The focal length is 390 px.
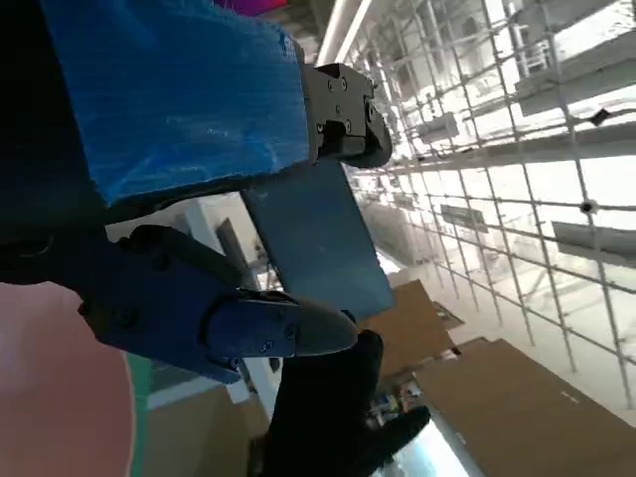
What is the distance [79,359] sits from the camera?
1.049 feet

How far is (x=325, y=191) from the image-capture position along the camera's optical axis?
1.232 m

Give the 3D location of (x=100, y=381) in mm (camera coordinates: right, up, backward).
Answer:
(-180, -117, -322)

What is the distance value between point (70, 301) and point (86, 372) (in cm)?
6.1

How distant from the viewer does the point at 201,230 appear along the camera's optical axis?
1.002 meters

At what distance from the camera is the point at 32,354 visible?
0.302m

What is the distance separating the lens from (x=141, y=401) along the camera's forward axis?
1.694ft

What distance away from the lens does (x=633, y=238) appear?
263.0cm

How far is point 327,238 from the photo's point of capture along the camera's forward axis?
125.1 cm

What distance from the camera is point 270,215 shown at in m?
1.196

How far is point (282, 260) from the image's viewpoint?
1218 mm

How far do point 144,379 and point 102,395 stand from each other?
0.806 feet

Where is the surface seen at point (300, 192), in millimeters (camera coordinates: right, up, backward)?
(-50, 151, -1212)

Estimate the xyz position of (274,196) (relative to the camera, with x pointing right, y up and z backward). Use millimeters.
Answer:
(-128, 137, -1193)
